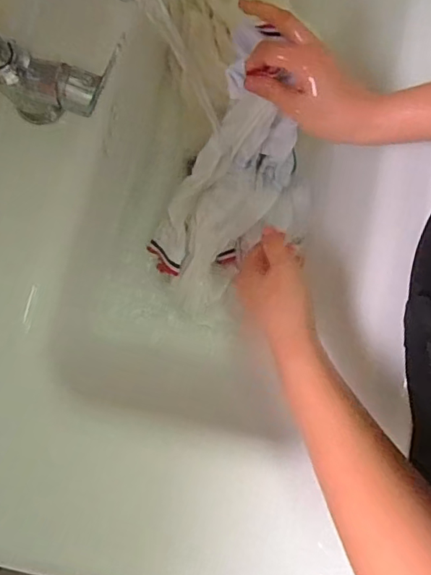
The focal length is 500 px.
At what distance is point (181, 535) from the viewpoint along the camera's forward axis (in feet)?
1.623

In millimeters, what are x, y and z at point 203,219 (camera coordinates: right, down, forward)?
(-12, -76, 539)

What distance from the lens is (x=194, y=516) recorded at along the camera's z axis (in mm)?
500

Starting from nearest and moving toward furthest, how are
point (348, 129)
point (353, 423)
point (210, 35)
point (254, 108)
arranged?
1. point (353, 423)
2. point (348, 129)
3. point (254, 108)
4. point (210, 35)

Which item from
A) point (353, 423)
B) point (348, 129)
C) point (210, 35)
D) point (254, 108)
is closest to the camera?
point (353, 423)

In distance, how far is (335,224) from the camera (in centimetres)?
59.3

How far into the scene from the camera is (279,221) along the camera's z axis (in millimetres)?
569

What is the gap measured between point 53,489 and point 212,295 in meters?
0.229

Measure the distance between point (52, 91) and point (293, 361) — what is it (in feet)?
1.008

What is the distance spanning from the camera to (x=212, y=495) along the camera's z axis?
1.653 feet

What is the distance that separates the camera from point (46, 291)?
560 millimetres

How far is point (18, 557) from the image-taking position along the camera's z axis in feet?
1.600

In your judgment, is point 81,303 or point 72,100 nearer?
point 72,100

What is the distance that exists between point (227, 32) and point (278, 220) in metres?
0.217

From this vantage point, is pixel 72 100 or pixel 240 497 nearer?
pixel 72 100

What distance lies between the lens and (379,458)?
0.353 meters

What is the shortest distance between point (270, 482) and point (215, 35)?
1.511 ft

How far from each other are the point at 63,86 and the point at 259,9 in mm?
187

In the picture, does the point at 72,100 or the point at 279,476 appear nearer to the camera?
the point at 72,100

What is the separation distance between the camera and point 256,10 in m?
0.412

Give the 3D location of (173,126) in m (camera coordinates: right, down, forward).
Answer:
(-0.048, -0.188, 0.566)

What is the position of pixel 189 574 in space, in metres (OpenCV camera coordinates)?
(-0.020, 0.238, 0.485)

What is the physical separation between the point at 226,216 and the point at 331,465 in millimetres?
271
